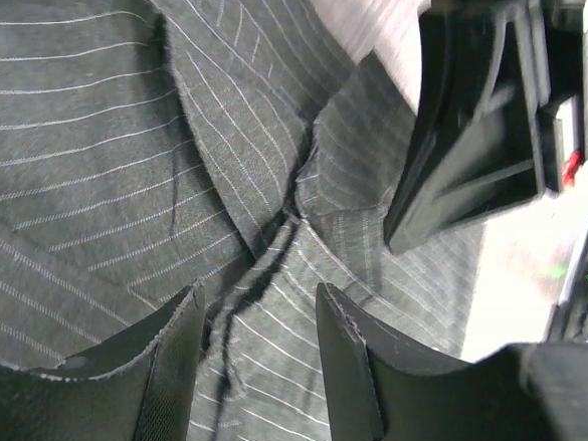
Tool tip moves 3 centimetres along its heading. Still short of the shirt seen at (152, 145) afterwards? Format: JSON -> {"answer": true}
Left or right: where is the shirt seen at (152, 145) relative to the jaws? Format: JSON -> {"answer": "left"}
